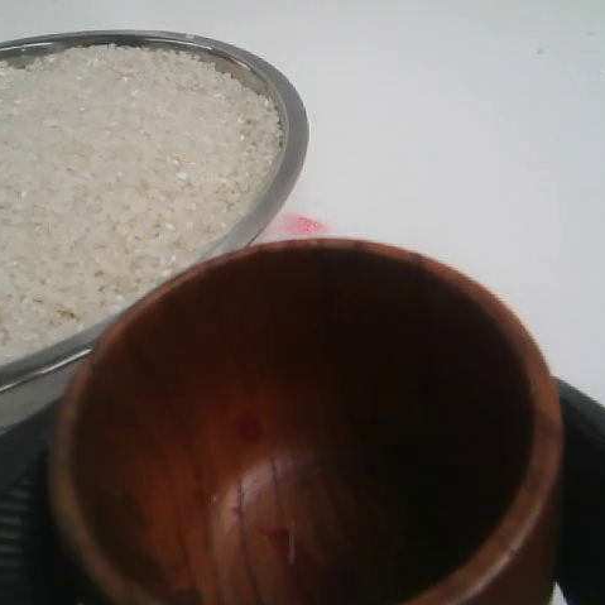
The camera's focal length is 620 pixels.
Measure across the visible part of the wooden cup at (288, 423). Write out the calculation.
Actual span ≈ 6.7 cm
Edges: (58, 423), (560, 423)
Span in pixels = 560 − 58 = 502 px
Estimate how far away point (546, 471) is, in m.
0.077
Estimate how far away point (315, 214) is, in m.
0.247
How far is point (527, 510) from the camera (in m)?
0.072
